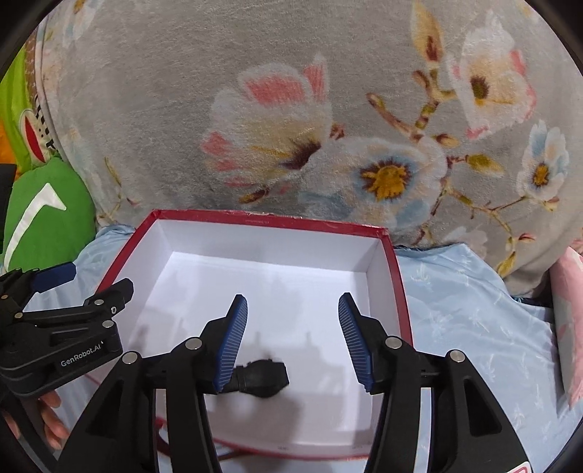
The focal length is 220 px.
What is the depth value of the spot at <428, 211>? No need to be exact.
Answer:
That's 32 centimeters.
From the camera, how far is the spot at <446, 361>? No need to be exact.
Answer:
Estimated at 6 centimeters.
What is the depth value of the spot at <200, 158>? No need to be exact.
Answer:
Estimated at 29 centimeters.
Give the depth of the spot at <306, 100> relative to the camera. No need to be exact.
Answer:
It's 22 centimeters away.
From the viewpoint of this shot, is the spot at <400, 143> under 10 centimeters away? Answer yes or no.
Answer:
No
